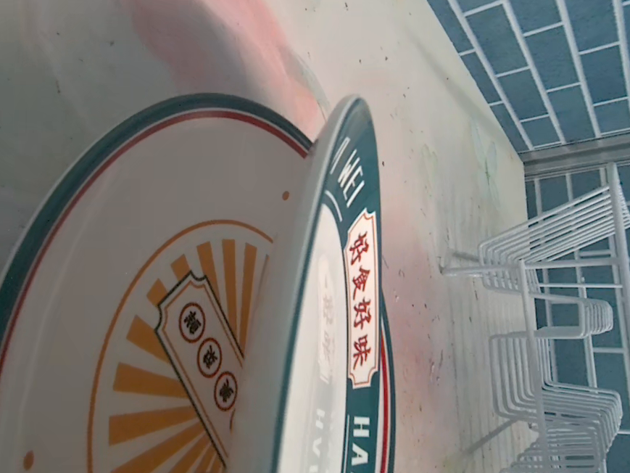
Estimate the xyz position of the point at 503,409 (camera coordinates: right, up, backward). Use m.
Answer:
(0.171, -0.152, -0.509)

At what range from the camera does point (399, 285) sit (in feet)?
1.103

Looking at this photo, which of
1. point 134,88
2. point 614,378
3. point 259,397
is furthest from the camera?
point 614,378

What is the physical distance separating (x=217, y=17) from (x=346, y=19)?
0.425ft

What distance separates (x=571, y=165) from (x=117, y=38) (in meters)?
0.769

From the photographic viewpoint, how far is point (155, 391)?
0.148m

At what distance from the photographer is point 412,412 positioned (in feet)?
1.088

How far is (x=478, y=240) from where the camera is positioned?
0.516m

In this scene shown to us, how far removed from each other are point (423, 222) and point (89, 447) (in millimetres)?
303

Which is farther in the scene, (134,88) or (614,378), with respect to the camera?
(614,378)

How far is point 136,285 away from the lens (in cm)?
14.5

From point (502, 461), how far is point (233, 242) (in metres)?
0.413

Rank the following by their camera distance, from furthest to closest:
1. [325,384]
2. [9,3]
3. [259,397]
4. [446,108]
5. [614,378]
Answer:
[614,378] > [446,108] > [325,384] > [9,3] > [259,397]

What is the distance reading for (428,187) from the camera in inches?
15.94

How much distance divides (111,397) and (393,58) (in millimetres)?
309

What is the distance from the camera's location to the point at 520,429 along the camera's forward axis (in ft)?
1.871

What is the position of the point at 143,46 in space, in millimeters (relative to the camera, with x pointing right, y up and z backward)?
(-61, 62, -162)

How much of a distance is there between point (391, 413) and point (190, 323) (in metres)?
0.123

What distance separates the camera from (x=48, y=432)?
0.117 meters

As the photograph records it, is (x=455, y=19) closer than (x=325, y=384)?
No

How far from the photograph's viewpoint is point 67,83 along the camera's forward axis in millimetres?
134

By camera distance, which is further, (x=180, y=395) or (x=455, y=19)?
(x=455, y=19)

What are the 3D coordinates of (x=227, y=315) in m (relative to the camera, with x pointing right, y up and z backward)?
(-0.034, -0.028, -0.182)
